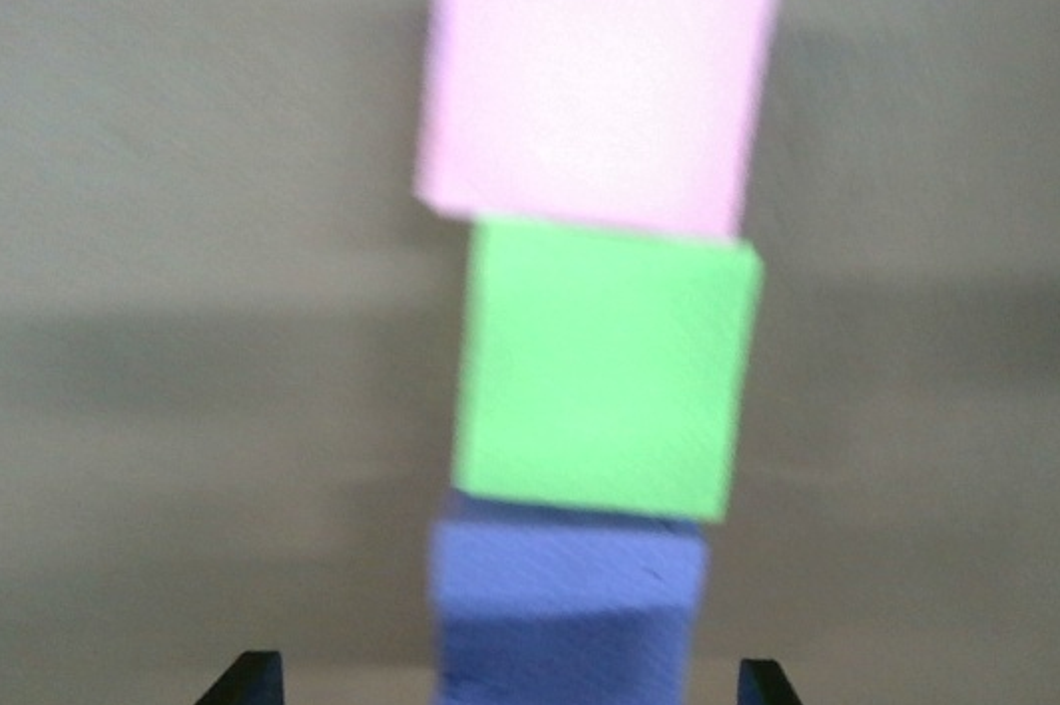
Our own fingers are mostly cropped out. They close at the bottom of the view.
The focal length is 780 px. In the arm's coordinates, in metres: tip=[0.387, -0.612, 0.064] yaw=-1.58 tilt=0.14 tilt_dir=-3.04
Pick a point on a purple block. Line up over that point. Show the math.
Purple block: pixel (564, 646)
Spot straight below the gripper: (512, 688)
Offset right in the image ≈ 0.012 m
Offset up in the image ≈ 0.010 m
Image right, in the arm's axes = (cos(yaw), sin(yaw)) = (cos(-1.58), sin(-1.58)) = (-0.009, -1.000)
Image up, in the arm's axes = (-sin(yaw), cos(yaw)) = (1.000, -0.009)
Move = offset right × image right + offset up × image up = 0.012 × (-0.009, -1.000) + 0.010 × (1.000, -0.009) = (0.010, -0.012) m
New position = tip + move = (0.387, -0.612) + (0.010, -0.012) = (0.397, -0.624) m
Distance to move = √(0.010² + (-0.012)²) = 0.016 m
Lined up to begin with (within 0.02 m)? 0.016 < 0.02, so yes
